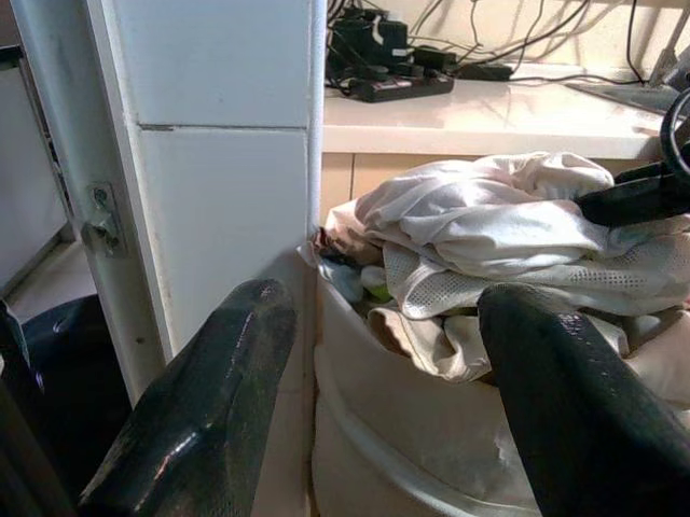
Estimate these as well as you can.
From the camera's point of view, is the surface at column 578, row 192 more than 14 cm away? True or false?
true
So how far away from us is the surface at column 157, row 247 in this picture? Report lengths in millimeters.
about 357 mm
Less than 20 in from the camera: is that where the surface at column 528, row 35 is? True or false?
false
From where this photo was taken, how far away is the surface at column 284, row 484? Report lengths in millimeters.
about 570 mm
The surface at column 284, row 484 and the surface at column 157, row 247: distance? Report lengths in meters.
about 0.376 m
